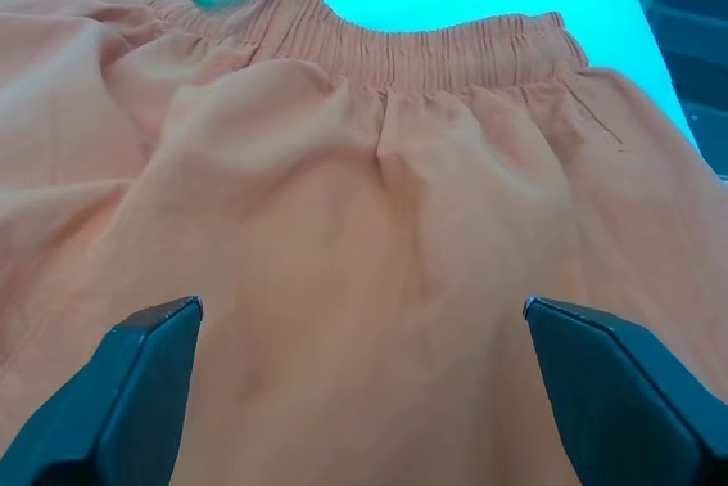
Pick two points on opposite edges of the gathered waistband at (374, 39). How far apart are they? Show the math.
Real size ≈ 18.0 cm
Edge pixels: (162, 18), (587, 62)
Apparent size = sqrt((587 - 162)^2 + (62 - 18)^2) = 427 px
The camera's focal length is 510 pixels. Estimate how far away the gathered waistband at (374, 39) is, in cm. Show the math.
Depth = focal length * real size / apparent size = 510 * 18.0 / 427 = 21.5 cm
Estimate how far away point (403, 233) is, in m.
0.161
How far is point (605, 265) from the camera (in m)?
0.154
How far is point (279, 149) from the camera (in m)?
0.172
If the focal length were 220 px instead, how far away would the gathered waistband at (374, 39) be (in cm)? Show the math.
Depth = focal length * real size / apparent size = 220 * 18.0 / 427 = 9.3 cm
